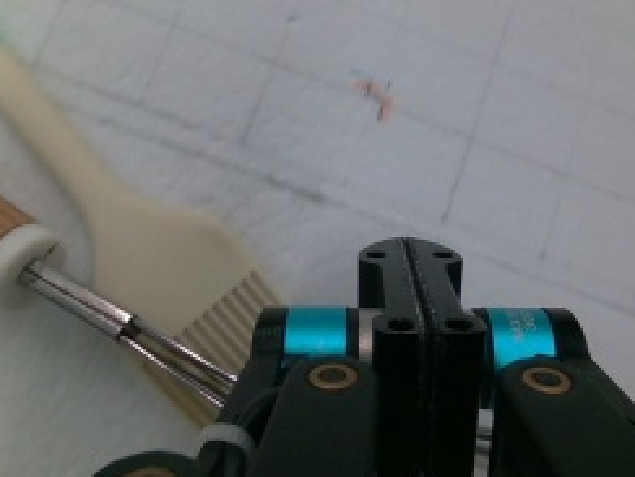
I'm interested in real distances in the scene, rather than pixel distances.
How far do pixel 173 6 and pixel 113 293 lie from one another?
0.212ft

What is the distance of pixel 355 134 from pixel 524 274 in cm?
5.0

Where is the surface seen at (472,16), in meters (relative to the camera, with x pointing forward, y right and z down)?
(0.133, 0.037, -0.052)

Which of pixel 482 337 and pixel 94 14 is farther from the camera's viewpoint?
pixel 94 14

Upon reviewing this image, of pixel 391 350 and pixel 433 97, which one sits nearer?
pixel 391 350

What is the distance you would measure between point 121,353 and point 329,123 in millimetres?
66

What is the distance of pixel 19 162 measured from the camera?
0.122 metres

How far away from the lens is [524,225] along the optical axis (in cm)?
12.7

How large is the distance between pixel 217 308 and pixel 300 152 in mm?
38

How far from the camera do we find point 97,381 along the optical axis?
0.117 m

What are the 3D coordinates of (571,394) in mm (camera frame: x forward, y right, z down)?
(64, 30, 18)

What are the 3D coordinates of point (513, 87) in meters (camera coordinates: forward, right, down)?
(0.131, 0.046, -0.035)

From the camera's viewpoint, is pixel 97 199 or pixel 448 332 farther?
pixel 97 199

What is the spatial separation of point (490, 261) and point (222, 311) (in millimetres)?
60

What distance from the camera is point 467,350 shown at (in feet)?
0.242

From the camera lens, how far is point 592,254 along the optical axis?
12.6cm

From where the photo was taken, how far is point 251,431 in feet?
0.214

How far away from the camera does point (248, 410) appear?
0.224 ft

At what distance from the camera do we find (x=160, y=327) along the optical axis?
118 millimetres

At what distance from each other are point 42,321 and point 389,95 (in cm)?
8.9

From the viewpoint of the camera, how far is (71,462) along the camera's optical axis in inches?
4.51
